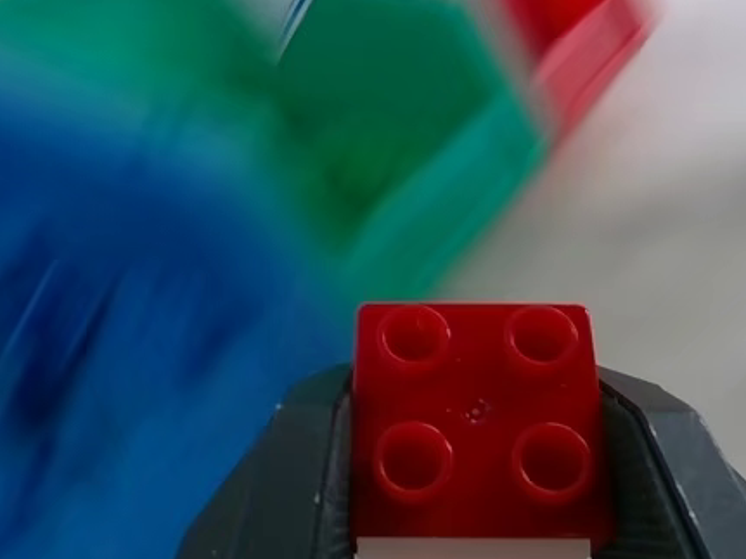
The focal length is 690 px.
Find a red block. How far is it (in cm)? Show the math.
Location: (475, 423)
Edge pixels: (481, 538), (487, 304)
Size in pixels = √((487 − 481)² + (538 − 304)²) = 234 px
Actual size ≈ 3.2 cm
Distance = focal length × actual size ÷ size in pixels = 690 × 3.2 ÷ 234 = 9.4 cm
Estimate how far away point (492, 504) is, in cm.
8.4
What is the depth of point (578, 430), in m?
0.087
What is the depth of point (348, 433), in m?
0.088
